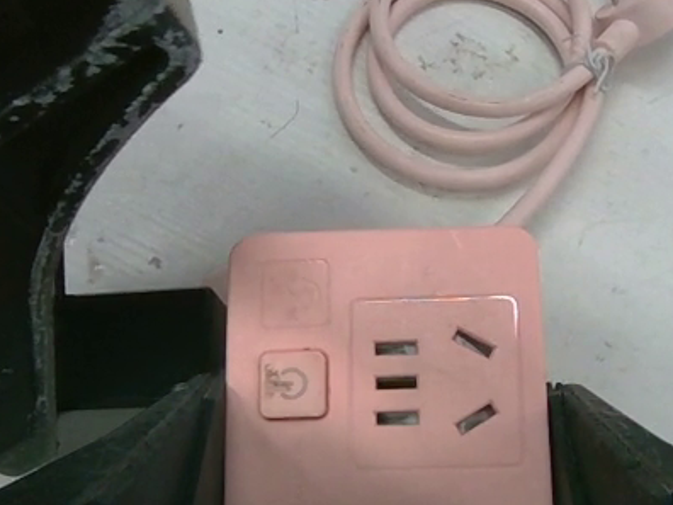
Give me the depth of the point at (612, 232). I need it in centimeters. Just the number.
26.0
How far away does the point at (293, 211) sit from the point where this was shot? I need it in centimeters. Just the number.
26.4
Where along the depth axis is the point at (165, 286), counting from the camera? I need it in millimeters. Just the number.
256
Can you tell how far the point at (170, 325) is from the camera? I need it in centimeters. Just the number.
17.4
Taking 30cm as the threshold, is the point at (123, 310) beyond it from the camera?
nope
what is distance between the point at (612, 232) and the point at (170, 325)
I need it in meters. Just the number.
0.165
